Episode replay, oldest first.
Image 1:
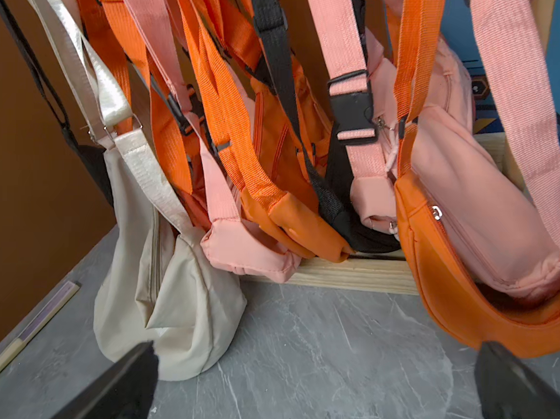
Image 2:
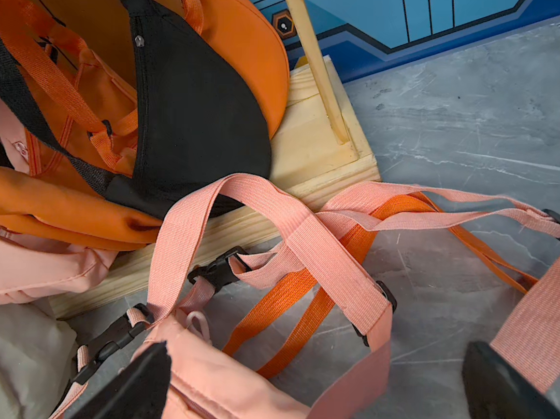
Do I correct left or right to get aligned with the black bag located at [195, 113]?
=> To reach the black bag located at [195, 113], the hand has to go left.
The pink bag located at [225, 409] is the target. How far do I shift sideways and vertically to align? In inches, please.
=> To aim the arm at the pink bag located at [225, 409], jog it 2.5in to the left and 5.7in down.
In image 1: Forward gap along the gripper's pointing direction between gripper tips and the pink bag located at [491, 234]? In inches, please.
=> For the fingertips to be even with the pink bag located at [491, 234], the arm must advance 8.1in.
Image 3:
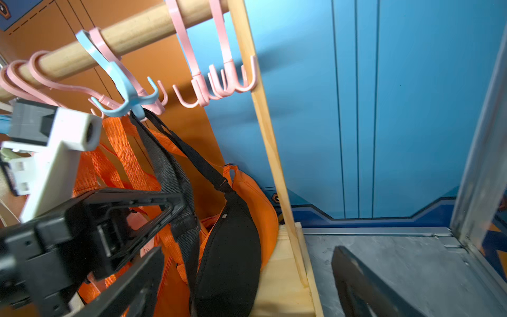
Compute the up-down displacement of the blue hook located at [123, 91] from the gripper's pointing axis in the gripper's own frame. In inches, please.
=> In the wrist camera image, the vertical offset of the blue hook located at [123, 91] from the gripper's pointing line is 2.5in up.
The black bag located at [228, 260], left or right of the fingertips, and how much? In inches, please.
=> The left-right offset of the black bag located at [228, 260] with respect to the end effector is 2.0in to the left.
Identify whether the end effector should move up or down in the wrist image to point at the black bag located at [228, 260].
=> In the wrist camera image, pointing straight at the black bag located at [228, 260] requires the gripper to move down.
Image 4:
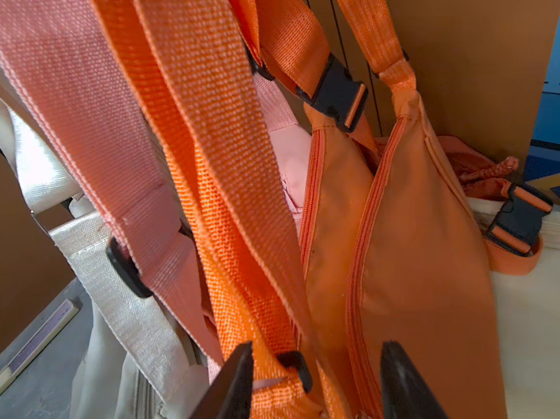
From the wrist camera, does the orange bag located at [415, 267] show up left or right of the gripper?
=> In the photo, the orange bag located at [415, 267] is found to the right of the gripper.
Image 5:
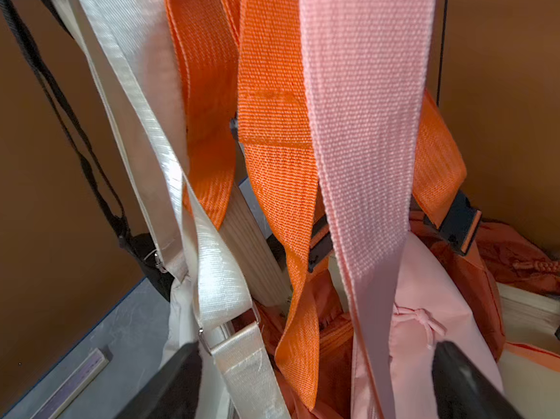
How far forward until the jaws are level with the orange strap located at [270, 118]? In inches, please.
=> Along where the gripper points, the separation between its tips and the orange strap located at [270, 118] is 3.0in.
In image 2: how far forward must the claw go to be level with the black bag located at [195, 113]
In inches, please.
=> The remaining forward travel before the fingers are even with the black bag located at [195, 113] is 13.4in.
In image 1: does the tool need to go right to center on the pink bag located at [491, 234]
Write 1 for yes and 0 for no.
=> 1
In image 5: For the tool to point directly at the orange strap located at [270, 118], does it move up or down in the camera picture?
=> To face the orange strap located at [270, 118] head-on, the arm should shift in its camera frame up.
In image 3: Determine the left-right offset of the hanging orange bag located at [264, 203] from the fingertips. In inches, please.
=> Centering the tool tip on the hanging orange bag located at [264, 203] calls for a sideways translation of 1.7in to the right.
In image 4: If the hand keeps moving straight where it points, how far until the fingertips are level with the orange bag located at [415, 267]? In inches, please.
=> For the fingertips to be even with the orange bag located at [415, 267], the arm must advance 6.6in.
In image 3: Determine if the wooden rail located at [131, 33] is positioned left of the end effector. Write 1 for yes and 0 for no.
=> 1
